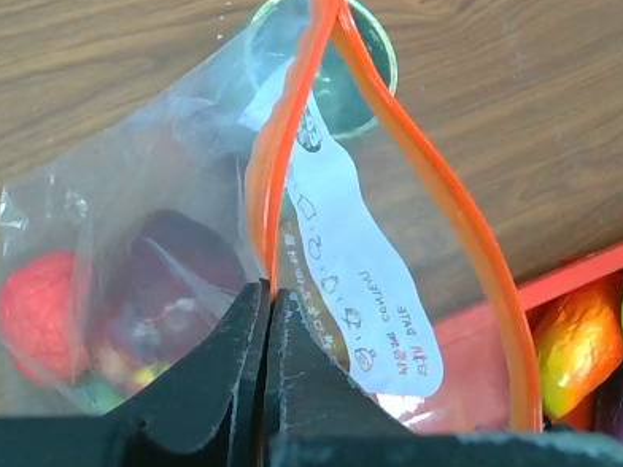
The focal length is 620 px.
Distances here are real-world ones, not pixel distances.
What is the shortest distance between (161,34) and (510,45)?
28.3cm

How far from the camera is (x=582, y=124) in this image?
1.691 ft

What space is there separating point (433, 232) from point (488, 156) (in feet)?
0.265

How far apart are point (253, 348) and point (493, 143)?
415 mm

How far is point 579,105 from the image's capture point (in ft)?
1.698

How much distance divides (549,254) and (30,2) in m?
0.408

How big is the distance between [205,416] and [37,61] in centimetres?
35.6

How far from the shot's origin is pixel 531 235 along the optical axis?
47.9 cm

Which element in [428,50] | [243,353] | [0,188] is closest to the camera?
[243,353]

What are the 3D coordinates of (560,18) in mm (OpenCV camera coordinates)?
(216, -187, 526)

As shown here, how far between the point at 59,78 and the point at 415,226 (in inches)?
10.10

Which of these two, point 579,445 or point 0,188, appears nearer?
point 579,445

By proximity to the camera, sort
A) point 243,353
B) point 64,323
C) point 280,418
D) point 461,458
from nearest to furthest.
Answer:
point 461,458
point 280,418
point 243,353
point 64,323

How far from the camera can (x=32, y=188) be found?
0.360 metres

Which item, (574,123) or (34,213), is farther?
(574,123)

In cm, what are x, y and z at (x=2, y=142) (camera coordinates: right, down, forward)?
(-18.1, -5.4, 35.8)

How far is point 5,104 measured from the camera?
0.361m

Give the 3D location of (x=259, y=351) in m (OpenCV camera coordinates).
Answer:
(-0.009, 0.019, 0.104)

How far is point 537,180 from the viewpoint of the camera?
0.490 metres

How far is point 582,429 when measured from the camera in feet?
1.515

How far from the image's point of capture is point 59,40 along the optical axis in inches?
14.82

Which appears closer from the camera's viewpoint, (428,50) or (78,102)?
(78,102)

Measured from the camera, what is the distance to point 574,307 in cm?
43.0
